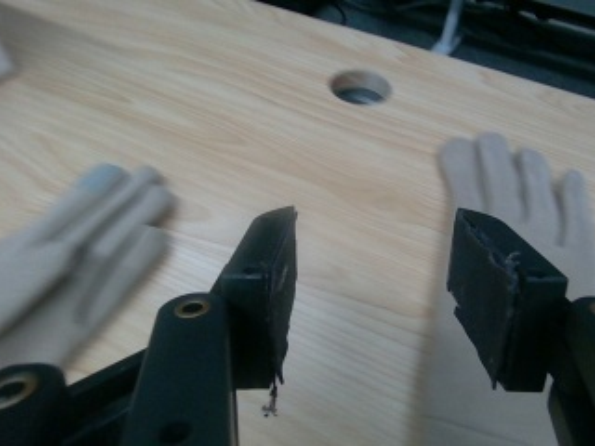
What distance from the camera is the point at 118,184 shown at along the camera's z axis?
0.773 feet

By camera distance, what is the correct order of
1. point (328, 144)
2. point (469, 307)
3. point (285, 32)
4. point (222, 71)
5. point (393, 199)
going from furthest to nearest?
1. point (285, 32)
2. point (222, 71)
3. point (328, 144)
4. point (393, 199)
5. point (469, 307)

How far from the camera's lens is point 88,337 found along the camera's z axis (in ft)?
0.621

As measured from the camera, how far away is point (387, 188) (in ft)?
0.824

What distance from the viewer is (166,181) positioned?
257mm

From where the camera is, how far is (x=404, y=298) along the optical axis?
204 mm

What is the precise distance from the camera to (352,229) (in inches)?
9.14

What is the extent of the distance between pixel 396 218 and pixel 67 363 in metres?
0.179

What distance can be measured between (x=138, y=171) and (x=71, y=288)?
0.080m

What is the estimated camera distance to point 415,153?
0.272 metres

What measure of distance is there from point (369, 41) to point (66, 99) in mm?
253

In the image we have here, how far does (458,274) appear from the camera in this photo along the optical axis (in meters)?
0.091

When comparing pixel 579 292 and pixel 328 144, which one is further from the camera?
pixel 328 144

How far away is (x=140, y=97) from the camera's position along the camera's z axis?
1.017 feet

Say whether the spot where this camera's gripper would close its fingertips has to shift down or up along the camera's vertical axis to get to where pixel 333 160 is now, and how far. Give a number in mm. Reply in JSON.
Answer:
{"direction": "up", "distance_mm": 48}

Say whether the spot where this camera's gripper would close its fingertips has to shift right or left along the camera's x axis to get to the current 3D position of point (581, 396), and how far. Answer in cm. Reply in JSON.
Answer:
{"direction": "right", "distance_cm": 2.6}

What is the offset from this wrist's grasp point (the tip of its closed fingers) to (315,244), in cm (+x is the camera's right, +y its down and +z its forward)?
(-0.9, 0.5, 11.5)

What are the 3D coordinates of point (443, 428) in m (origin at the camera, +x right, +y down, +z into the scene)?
(0.058, 0.082, 0.155)

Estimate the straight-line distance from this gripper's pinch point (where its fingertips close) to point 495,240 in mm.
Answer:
38

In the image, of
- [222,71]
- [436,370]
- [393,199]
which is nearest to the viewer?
[436,370]

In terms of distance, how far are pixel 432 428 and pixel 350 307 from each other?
2.59 inches

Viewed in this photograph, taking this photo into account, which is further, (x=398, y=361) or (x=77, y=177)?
(x=77, y=177)

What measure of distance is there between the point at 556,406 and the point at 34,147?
311 mm

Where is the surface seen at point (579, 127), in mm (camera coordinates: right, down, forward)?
(217, -74, 290)

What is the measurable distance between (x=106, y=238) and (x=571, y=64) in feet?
5.981

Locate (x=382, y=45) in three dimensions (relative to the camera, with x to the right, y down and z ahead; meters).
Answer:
(0.078, -0.163, 0.363)

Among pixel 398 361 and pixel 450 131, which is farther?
pixel 450 131
